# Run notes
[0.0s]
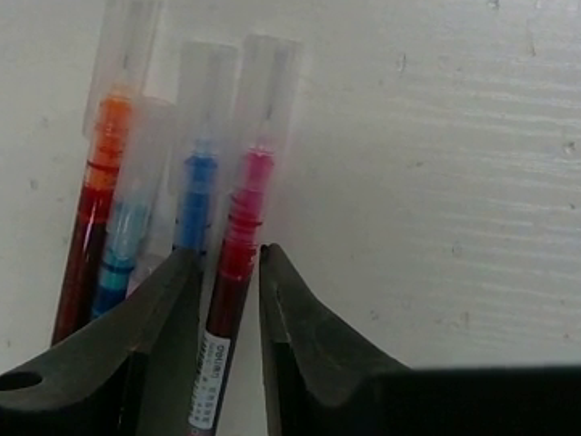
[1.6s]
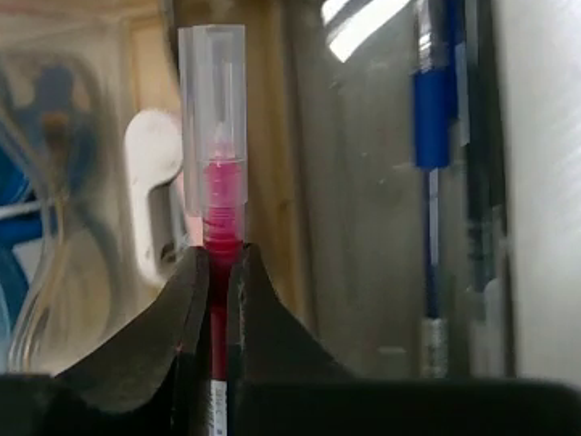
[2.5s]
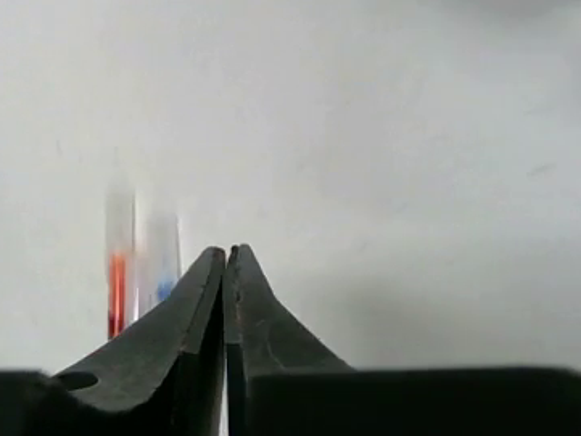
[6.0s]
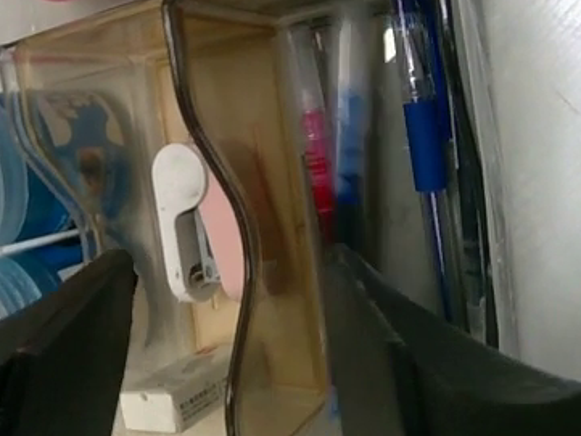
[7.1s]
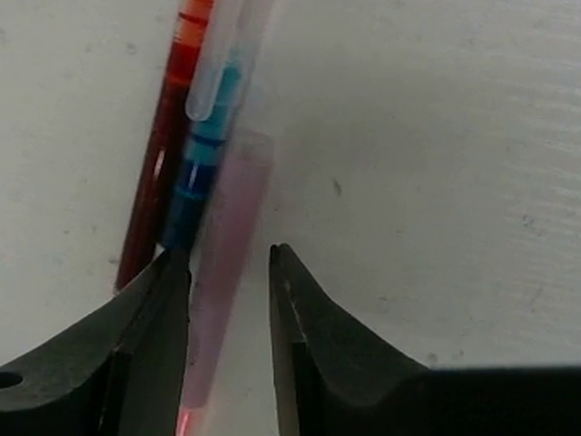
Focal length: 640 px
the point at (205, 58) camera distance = 0.154 m.
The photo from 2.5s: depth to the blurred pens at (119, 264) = 0.294 m.
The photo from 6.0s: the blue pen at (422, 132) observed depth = 0.202 m.
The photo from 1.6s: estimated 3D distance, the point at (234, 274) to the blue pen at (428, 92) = 0.095 m.
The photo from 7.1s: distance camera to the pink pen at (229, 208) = 0.168 m.
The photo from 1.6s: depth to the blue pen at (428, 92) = 0.186 m.
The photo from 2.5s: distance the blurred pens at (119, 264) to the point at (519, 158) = 0.180 m.
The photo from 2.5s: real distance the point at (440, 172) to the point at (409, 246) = 0.028 m.
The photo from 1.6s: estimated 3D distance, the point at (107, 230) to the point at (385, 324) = 0.117 m.
